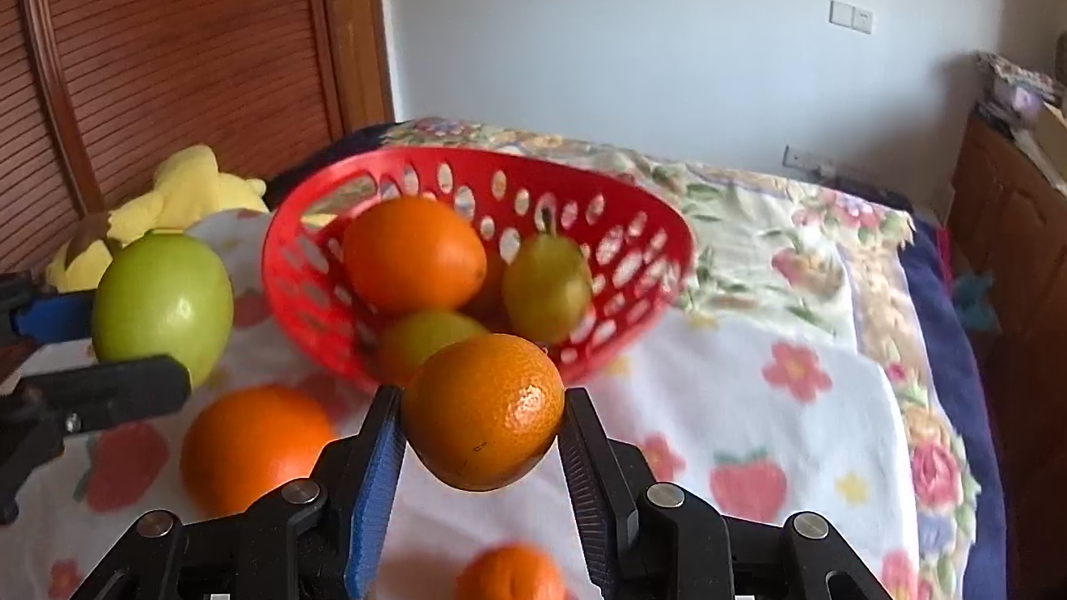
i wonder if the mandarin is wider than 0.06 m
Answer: no
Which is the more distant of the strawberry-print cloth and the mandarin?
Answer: Looks like the strawberry-print cloth.
